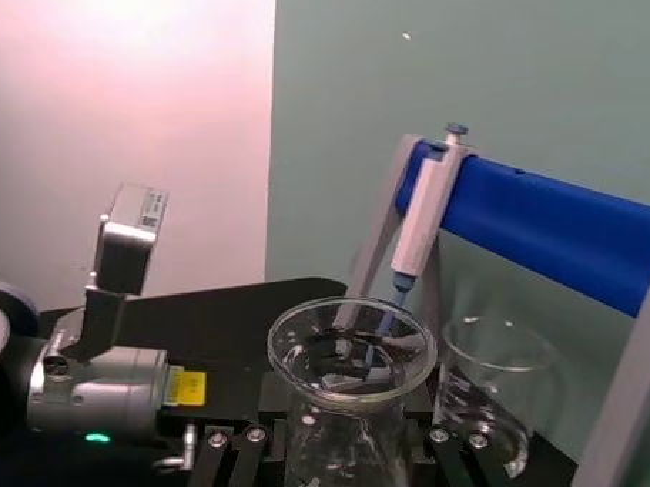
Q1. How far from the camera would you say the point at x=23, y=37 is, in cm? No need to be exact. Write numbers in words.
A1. Eighty-three centimetres

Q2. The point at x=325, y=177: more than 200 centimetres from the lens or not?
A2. No

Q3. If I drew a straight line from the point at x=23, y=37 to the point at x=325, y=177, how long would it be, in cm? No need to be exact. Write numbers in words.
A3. Fifty-one centimetres

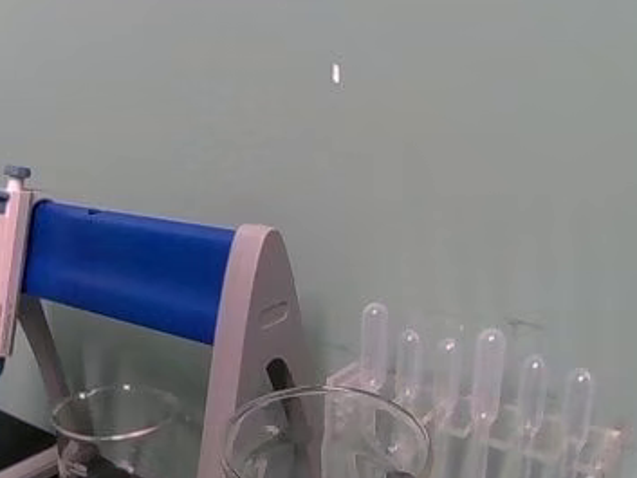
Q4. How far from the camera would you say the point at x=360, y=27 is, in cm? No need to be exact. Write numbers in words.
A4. Forty-four centimetres

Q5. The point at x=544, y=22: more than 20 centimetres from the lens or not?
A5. Yes

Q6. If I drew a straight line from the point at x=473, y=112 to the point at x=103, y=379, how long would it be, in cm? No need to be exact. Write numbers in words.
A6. Forty-three centimetres

